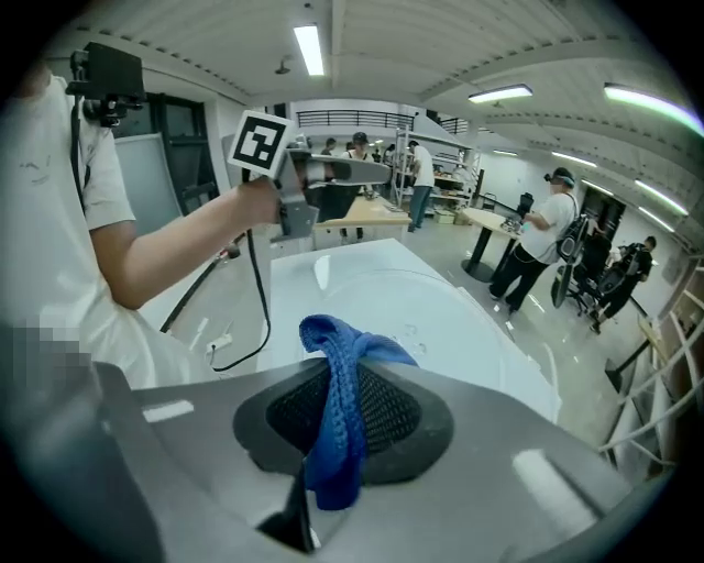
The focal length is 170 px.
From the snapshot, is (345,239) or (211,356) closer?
(211,356)

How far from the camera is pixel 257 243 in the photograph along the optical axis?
8.370 feet

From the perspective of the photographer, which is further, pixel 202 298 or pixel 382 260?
pixel 202 298

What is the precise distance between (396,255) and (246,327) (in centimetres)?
152.5

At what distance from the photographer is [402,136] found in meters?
2.841

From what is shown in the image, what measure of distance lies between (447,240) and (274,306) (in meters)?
3.177

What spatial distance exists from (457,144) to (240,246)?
191.83 inches

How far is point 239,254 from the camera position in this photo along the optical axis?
2.269 m

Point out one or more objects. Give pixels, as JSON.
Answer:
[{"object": "plate", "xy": [430, 312]}, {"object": "cloth", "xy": [337, 414]}]

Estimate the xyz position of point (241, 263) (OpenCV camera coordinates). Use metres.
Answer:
(-1.546, -0.191, 2.100)

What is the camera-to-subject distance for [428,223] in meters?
3.262

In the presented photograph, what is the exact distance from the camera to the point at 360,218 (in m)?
1.296

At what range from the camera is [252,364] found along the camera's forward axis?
3.523 ft

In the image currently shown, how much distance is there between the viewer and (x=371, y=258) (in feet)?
1.103

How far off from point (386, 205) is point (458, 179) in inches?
115.95

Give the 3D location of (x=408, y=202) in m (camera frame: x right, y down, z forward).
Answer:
(1.278, -1.626, 3.347)

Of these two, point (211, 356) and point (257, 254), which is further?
point (257, 254)

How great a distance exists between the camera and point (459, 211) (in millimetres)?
3437
